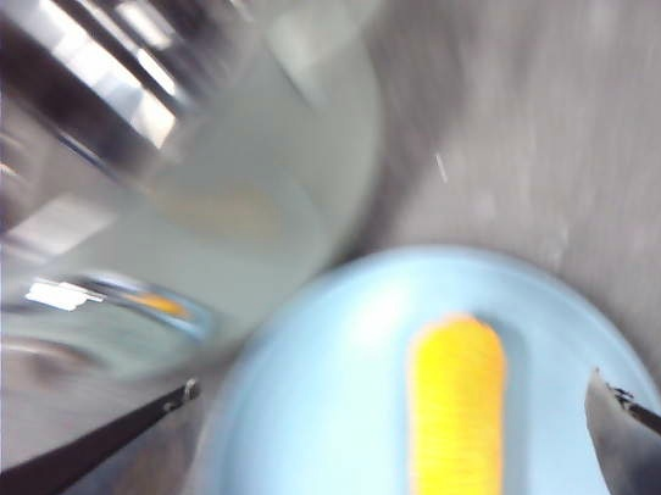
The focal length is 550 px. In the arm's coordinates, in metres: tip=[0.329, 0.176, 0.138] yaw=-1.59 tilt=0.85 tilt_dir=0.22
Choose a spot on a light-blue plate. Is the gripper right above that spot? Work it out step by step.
Light-blue plate: at (307, 493)
Going straight down, the gripper lands at: (456, 455)
Gap right in the image ≈ -0.076 m
Gap up in the image ≈ -0.008 m
Image right, in the arm's axes = (cos(yaw), sin(yaw)) = (cos(-1.59), sin(-1.59)) = (-0.019, -1.000)
Image up, in the arm's axes = (-sin(yaw), cos(yaw)) = (1.000, -0.019)
Move = gap right × image right + gap up × image up = -0.076 × (-0.019, -1.000) + (-0.008) × (1.000, -0.019) = (-0.007, 0.076) m
Goal = tip + move = (0.329, 0.176) + (-0.007, 0.076) = (0.322, 0.252) m
Length of the move = √((-0.007)² + 0.076²) = 0.076 m
Lined up (within 0.02 m)? 0.076 ≥ 0.02, so no
